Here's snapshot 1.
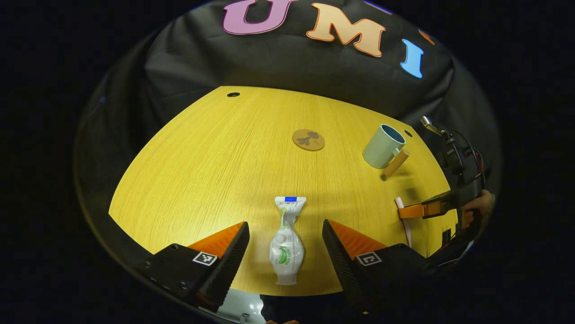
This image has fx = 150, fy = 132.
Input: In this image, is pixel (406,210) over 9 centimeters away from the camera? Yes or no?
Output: Yes
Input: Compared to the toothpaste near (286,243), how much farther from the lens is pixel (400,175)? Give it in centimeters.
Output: 15.1
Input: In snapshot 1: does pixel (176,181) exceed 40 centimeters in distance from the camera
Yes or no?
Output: No
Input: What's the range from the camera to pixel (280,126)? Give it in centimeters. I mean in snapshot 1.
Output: 36.2
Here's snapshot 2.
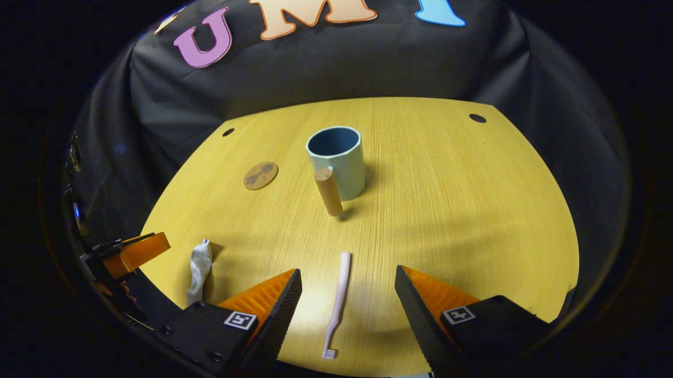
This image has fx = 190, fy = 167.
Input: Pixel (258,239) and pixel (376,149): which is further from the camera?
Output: pixel (376,149)
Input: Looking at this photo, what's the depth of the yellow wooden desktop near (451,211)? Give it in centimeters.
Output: 24.0
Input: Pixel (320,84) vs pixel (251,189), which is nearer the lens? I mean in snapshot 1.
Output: pixel (251,189)
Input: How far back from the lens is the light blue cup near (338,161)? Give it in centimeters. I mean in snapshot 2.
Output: 23.1
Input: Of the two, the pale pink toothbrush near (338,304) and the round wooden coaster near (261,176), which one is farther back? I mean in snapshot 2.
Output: round wooden coaster
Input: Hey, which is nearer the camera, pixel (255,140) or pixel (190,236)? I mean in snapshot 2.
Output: pixel (190,236)
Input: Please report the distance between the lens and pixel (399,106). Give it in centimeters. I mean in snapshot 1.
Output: 50.8
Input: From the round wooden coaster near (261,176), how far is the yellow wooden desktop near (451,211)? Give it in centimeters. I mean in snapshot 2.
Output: 36.3
